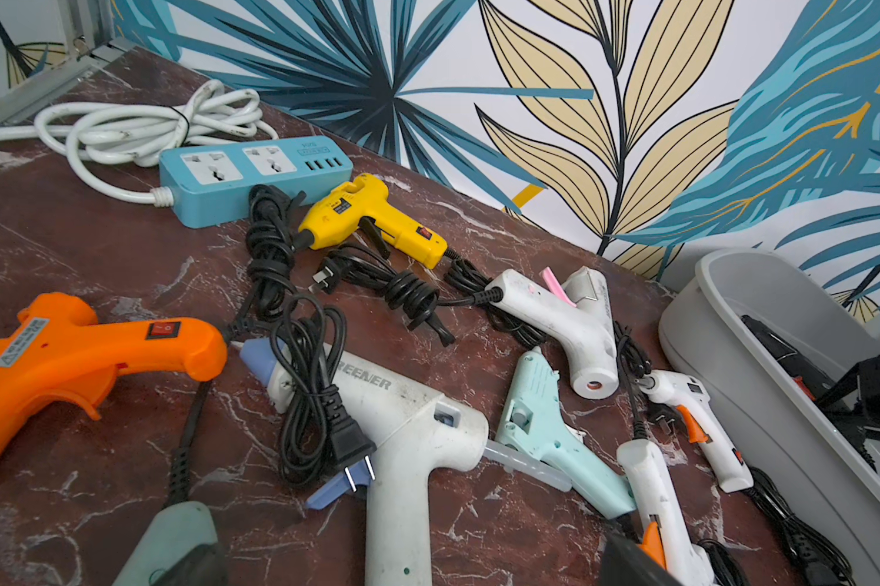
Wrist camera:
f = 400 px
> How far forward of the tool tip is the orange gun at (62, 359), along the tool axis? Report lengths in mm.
106
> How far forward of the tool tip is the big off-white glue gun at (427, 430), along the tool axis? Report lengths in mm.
132
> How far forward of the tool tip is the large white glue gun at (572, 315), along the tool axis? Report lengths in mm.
269
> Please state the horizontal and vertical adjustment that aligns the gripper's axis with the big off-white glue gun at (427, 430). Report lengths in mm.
right 9 and down 73
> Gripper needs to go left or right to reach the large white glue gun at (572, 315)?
right
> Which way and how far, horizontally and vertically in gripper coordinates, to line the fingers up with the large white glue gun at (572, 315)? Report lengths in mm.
right 147 and down 62
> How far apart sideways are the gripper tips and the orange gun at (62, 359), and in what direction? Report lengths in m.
left 0.172
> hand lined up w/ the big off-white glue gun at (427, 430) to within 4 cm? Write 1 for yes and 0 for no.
0
